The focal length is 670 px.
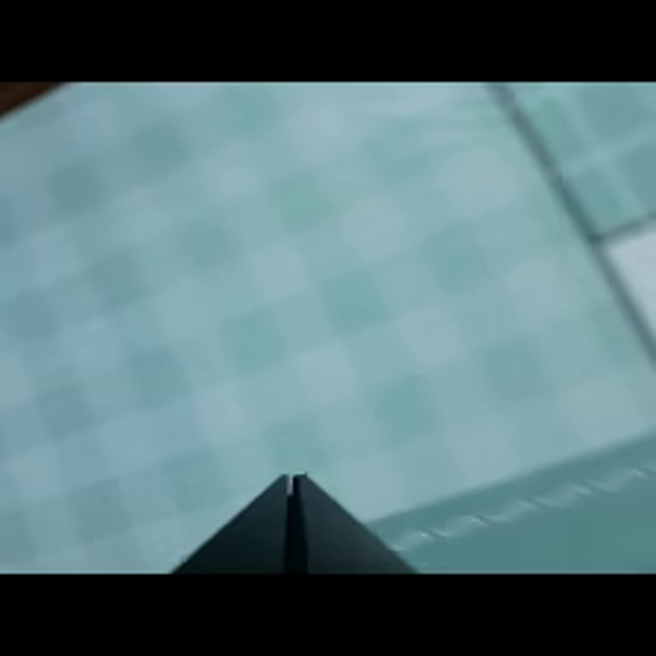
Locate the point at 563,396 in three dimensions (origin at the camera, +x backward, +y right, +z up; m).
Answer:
(-0.462, 0.192, -0.022)

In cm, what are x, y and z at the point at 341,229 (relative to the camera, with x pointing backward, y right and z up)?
(-50.4, 4.2, 10.1)

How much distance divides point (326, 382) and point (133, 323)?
160 millimetres

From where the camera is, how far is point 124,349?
0.53m

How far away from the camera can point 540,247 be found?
18.87 inches

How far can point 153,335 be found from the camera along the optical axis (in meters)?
0.52

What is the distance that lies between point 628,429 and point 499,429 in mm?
84

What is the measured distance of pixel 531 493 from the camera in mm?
456

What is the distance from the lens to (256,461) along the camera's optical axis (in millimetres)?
494

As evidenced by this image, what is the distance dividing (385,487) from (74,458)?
0.787 ft

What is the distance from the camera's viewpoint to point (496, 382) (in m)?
0.47

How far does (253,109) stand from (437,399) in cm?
26.8

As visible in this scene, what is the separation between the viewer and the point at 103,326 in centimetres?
53.0

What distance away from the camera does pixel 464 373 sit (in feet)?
1.55

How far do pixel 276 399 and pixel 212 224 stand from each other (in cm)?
14.6

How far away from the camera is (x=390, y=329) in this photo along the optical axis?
1.593ft

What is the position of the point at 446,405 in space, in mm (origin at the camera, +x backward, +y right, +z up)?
(-472, 114, -29)
